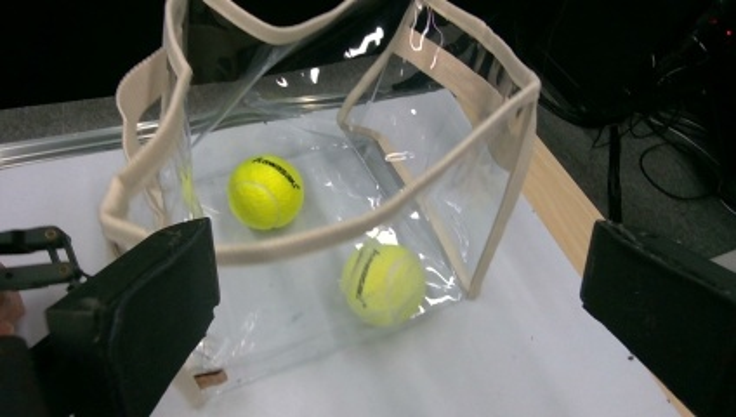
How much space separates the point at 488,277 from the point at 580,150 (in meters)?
1.268

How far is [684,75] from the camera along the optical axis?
1472 mm

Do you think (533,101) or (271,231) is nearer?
(533,101)

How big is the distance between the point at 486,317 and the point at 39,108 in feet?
4.877

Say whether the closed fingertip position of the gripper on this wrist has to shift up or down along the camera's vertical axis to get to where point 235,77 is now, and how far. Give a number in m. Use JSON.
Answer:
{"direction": "up", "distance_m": 0.102}

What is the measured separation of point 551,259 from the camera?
0.378m

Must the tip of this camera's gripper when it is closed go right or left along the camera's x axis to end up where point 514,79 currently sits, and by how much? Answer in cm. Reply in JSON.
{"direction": "right", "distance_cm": 8.1}

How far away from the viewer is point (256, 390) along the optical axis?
11.19 inches

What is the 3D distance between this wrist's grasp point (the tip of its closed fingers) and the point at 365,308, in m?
0.186

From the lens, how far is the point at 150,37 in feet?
3.666

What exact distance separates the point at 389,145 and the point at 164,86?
0.246m

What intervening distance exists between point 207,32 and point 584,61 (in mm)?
1471

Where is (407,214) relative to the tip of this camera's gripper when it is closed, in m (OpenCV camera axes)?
(0.032, 0.000, 0.274)

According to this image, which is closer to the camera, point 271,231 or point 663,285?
point 663,285

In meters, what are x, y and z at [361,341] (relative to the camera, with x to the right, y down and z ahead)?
(-0.005, 0.111, 0.313)

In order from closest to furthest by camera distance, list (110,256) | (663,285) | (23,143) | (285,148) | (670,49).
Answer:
(663,285) → (110,256) → (285,148) → (23,143) → (670,49)

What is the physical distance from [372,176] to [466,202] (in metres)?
0.104

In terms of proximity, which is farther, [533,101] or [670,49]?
[670,49]

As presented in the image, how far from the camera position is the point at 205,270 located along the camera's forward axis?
0.080 meters

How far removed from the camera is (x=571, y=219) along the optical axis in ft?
1.411

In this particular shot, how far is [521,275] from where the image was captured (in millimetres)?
364

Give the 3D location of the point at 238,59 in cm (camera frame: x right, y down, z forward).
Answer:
(-9.1, -10.5, 26.6)

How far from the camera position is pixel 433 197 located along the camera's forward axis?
0.401 metres

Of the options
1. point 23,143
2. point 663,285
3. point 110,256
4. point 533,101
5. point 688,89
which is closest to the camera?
point 663,285

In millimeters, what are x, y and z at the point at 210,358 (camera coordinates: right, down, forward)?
(-122, 118, 293)

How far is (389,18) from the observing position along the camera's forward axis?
0.331 meters

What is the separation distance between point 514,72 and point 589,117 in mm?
1448
